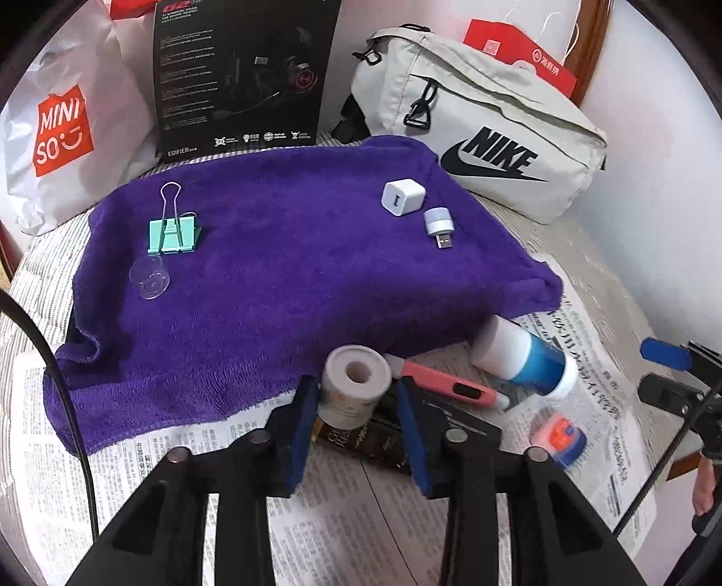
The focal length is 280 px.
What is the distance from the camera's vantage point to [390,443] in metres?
0.12

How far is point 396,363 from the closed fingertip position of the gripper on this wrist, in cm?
2.7

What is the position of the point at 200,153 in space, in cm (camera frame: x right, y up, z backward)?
(-20.0, 20.3, -27.0)

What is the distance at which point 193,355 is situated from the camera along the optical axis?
0.14m

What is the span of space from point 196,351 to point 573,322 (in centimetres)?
31.4

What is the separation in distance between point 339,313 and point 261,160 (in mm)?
170

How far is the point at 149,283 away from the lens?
156mm

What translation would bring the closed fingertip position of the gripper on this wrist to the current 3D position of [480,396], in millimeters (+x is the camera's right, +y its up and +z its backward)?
(71, -14, -13)

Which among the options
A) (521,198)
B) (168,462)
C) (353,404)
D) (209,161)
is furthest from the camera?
(521,198)

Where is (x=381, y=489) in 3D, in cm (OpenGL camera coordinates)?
(1.2, -8.9, -11.9)

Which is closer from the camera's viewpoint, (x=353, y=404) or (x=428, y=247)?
(x=353, y=404)

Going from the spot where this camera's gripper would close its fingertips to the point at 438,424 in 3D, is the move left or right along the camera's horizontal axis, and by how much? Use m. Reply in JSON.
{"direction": "right", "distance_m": 0.027}

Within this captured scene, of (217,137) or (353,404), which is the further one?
(217,137)

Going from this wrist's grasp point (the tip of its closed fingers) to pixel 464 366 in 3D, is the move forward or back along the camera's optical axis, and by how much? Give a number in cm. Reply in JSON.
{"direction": "forward", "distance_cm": 4.0}

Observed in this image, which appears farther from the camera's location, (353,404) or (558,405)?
(558,405)

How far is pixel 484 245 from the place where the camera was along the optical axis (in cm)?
22.5

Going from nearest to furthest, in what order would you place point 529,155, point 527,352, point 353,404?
point 353,404, point 527,352, point 529,155

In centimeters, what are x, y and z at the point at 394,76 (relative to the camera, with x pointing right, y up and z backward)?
(4.3, 27.0, -22.9)

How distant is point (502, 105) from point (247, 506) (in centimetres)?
39.8

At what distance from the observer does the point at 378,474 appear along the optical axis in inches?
4.88

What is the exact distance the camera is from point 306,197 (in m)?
0.24

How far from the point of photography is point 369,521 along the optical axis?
10.8cm

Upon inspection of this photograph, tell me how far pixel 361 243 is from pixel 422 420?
6.15 inches

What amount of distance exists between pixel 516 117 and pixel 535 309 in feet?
0.78

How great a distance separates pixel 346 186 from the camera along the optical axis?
0.842 feet

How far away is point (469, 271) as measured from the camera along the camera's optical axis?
0.711 feet

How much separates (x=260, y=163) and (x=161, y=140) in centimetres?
16.7
